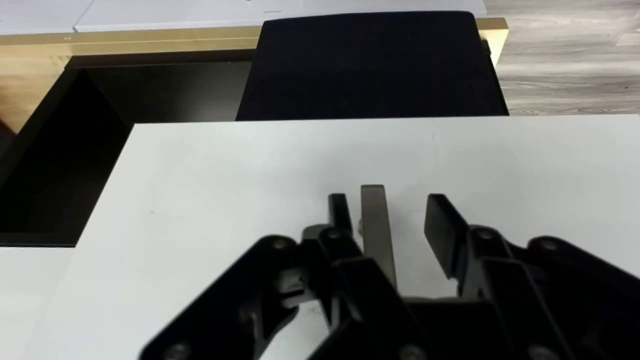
Q: Measure the surface at (231, 272) to the grey bar handle at pixel (376, 220), straight line.
A: 8.1 cm
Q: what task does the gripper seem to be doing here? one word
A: grasping
Q: The surface at (591, 104) vs the grey bar handle at pixel (376, 220), which is nearer the lens?
A: the grey bar handle at pixel (376, 220)
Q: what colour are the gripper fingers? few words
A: black
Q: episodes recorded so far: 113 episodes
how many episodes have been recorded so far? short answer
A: 113 episodes
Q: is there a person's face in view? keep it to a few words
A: no, none visible
